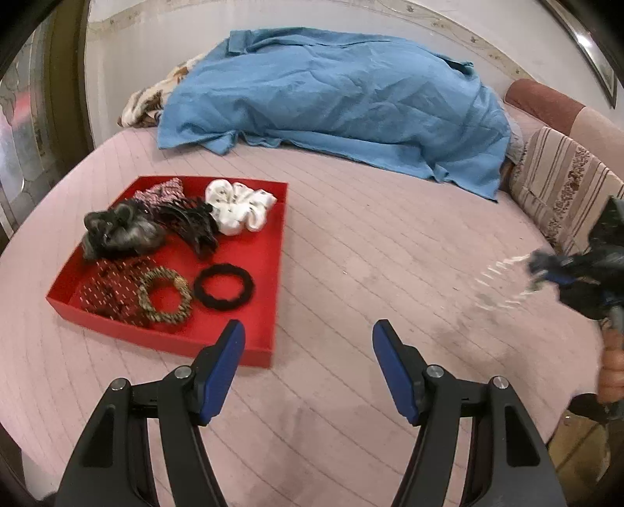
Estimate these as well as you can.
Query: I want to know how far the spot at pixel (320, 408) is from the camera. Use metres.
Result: The spot at pixel (320, 408) is at a depth of 0.155 m.
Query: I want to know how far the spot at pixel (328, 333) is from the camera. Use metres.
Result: The spot at pixel (328, 333) is at a depth of 0.207 m.
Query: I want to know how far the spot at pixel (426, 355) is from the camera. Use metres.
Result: The spot at pixel (426, 355) is at a depth of 0.201 m.
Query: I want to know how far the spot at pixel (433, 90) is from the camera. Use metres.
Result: The spot at pixel (433, 90) is at a depth of 0.430 m.
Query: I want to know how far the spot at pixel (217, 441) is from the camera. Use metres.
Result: The spot at pixel (217, 441) is at a depth of 0.124 m.
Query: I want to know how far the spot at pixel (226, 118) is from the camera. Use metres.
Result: The spot at pixel (226, 118) is at a depth of 0.457 m.
